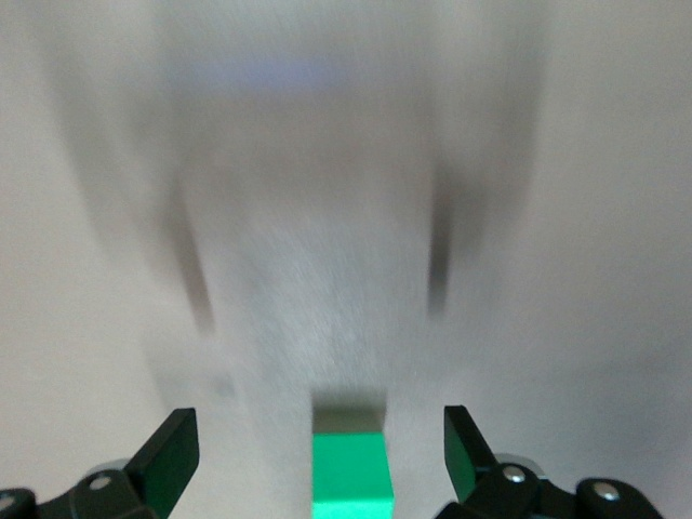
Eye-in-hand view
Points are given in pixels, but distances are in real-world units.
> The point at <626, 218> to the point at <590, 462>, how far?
14.8 centimetres
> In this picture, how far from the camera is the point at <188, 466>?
14.1 centimetres
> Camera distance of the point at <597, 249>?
16.9 centimetres
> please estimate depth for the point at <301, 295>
17.1 centimetres
